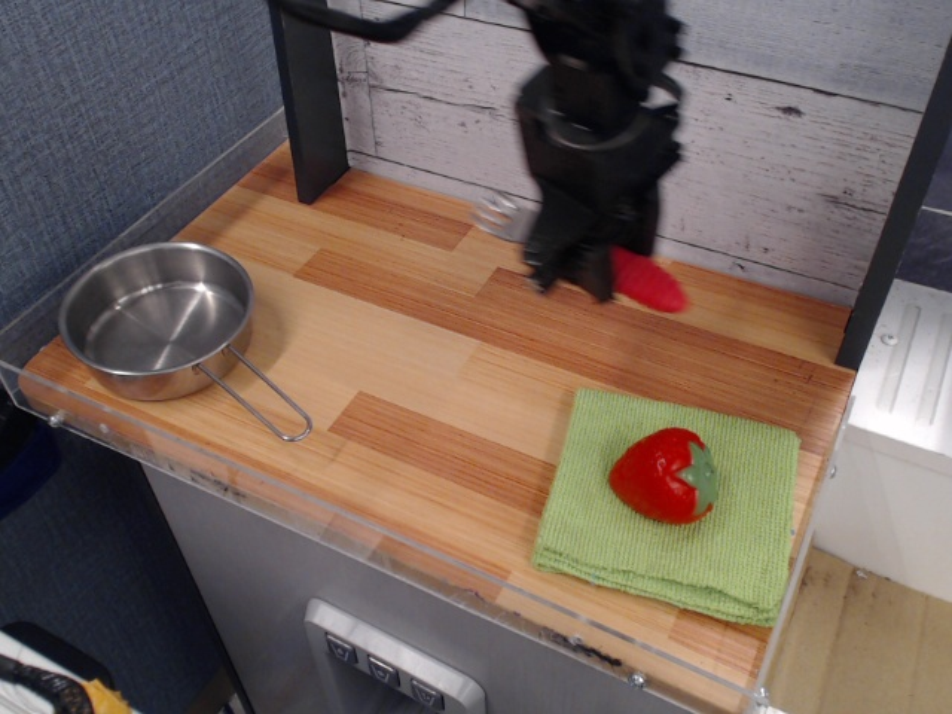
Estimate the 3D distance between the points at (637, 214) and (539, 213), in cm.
5.9
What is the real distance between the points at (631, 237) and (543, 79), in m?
0.104
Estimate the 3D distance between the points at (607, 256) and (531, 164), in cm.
5.5
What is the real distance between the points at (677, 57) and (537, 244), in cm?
9.4
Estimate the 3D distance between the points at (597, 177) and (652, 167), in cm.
5.4
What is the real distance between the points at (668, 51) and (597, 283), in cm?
11.5
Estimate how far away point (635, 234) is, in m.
0.448
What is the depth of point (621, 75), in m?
0.338
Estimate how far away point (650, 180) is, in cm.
41.8
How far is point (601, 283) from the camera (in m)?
0.430
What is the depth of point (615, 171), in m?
0.384
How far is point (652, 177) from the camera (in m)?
0.418
